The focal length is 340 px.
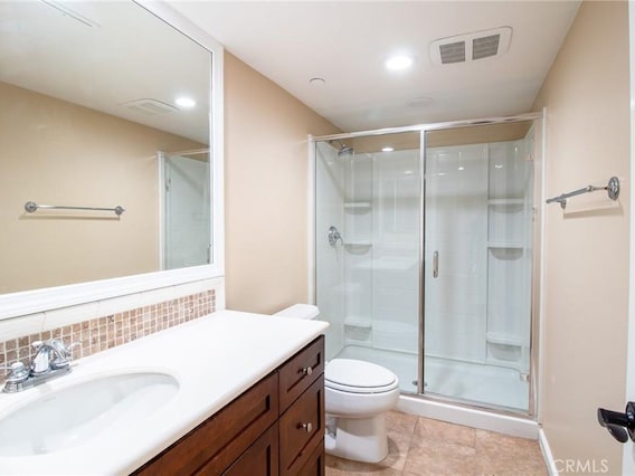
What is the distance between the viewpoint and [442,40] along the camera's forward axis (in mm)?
1707

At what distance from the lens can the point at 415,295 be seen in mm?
3112

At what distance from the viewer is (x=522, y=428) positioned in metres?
2.11

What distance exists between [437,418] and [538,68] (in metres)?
2.31

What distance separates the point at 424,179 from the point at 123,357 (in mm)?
2269

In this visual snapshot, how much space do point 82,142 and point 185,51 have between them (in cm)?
67

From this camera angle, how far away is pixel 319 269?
9.28 ft

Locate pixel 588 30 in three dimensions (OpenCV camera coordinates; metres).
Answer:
(1.04, -0.79, 1.30)

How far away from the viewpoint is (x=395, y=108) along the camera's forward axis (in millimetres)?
2760

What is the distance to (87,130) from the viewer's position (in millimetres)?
1255

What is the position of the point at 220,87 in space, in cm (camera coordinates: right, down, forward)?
(-50, -77, 173)

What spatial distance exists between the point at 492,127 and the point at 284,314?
247 cm

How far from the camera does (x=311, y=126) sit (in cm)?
273

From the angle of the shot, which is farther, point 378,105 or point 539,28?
point 378,105

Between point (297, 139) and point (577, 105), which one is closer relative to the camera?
point (577, 105)

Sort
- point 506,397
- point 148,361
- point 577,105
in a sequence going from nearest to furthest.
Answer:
point 148,361, point 577,105, point 506,397

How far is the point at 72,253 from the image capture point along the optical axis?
46.9 inches

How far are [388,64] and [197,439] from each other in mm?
2021

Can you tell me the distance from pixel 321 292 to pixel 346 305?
59 centimetres

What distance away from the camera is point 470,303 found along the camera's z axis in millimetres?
3084

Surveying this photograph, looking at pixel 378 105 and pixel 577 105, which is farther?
pixel 378 105

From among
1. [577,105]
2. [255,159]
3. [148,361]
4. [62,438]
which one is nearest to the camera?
[62,438]

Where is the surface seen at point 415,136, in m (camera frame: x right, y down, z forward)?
(0.90, -0.93, 3.11)
